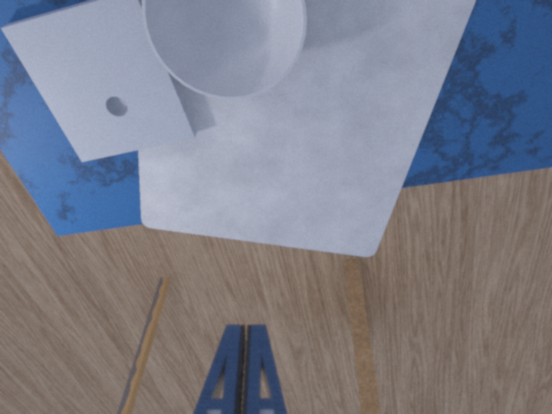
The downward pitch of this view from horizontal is 52°.
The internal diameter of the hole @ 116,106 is 24 mm.
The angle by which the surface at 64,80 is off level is 0°.
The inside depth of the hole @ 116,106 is 10 mm.
